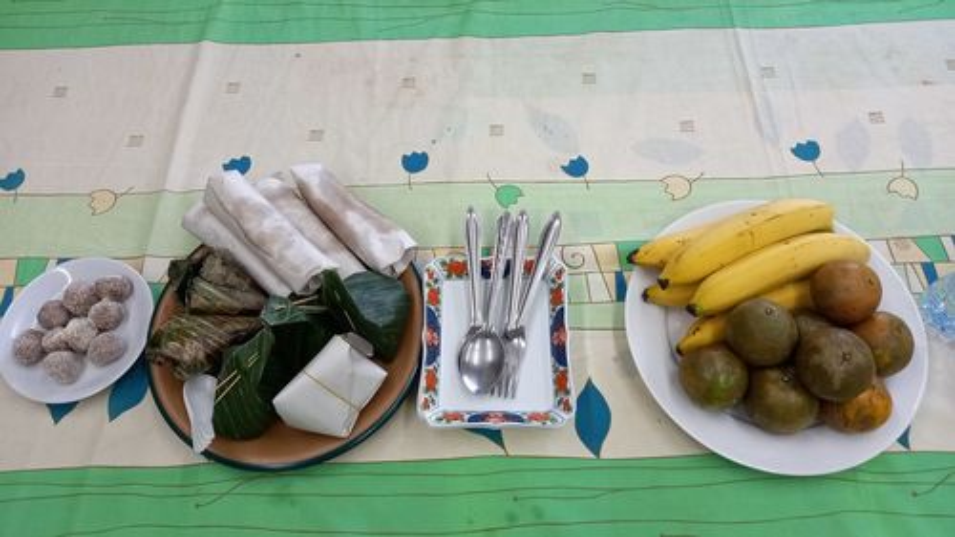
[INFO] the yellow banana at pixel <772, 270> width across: 3.6 cm
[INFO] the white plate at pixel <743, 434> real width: 26.9 cm
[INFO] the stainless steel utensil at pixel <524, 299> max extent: 19.0 cm
